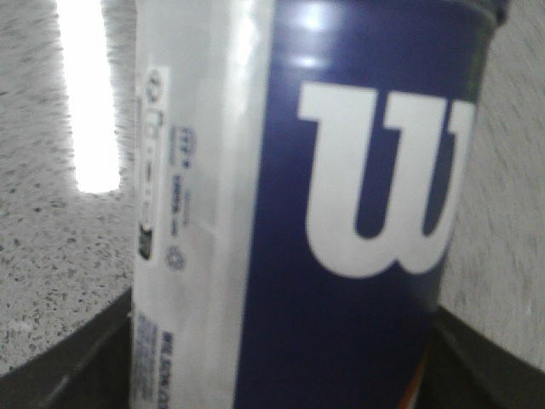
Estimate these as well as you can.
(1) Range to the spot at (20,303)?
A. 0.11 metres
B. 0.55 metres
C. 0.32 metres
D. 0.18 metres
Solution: D
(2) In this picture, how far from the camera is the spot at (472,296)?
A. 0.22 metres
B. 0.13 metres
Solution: A
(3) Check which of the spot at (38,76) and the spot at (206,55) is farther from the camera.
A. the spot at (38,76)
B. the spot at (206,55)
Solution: A
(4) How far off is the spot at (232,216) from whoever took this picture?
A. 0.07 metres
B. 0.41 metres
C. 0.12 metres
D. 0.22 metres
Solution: A
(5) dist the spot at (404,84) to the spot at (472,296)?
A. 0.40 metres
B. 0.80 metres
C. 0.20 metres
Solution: C
